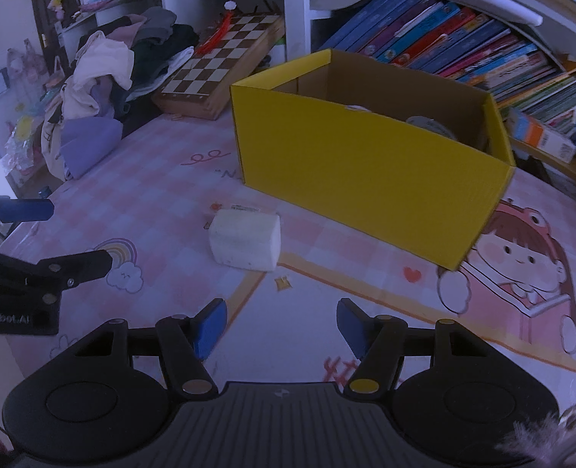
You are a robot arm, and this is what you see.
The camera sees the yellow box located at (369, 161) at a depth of 20.5 cm.
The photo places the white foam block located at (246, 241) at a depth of 21.3 cm.
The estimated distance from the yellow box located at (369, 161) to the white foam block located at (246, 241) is 11.1 cm.
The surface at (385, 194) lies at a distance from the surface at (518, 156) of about 39.7 cm.
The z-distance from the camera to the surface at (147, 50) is 43.9 cm.
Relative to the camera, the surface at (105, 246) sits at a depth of 25.7 cm.
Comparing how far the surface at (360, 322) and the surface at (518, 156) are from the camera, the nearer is the surface at (360, 322).
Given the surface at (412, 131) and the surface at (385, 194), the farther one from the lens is the surface at (385, 194).
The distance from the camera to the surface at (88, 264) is 13.5 cm.
